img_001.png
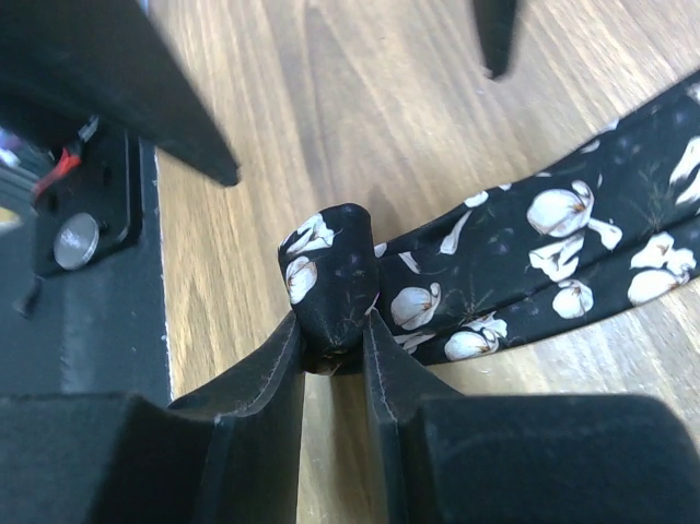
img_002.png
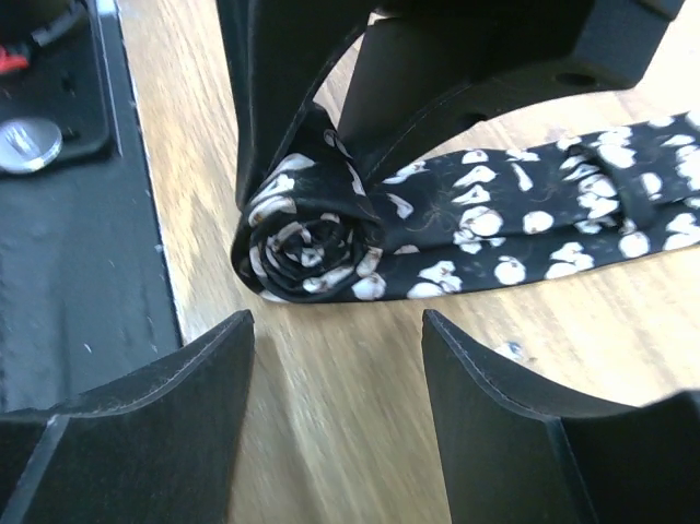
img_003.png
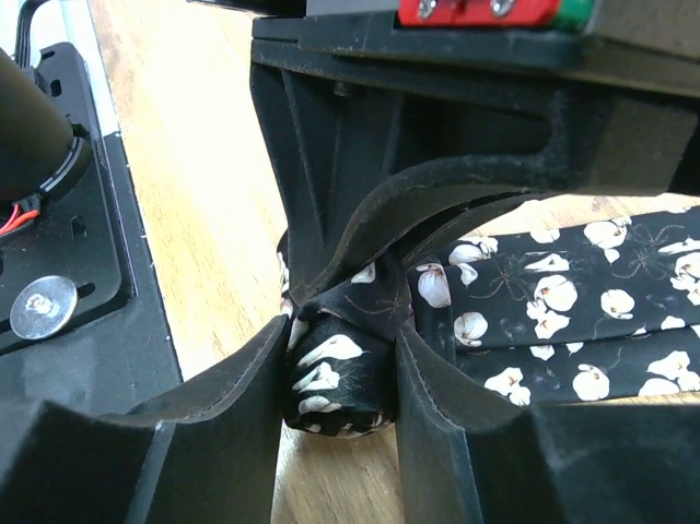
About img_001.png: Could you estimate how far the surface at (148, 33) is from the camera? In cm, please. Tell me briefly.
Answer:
About 11.6 cm from the camera.
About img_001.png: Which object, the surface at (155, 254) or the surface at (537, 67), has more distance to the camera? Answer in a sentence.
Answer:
That would be the surface at (155, 254).
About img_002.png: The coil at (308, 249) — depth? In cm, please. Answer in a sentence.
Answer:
The coil at (308, 249) sits about 14.2 cm away.
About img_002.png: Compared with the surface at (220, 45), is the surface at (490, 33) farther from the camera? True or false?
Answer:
False.
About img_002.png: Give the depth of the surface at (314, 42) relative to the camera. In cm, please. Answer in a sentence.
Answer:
It's 8.6 cm away.
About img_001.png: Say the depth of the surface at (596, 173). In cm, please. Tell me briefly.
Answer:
Around 13.1 cm.
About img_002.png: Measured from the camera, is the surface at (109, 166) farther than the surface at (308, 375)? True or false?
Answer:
True.
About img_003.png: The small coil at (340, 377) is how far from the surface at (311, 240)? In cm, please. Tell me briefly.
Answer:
Looks like 3.8 cm.
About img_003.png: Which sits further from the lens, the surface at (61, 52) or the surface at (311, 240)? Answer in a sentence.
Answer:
The surface at (61, 52) is the more distant one.
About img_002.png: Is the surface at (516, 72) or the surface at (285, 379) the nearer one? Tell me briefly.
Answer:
The surface at (516, 72), by the look of it.
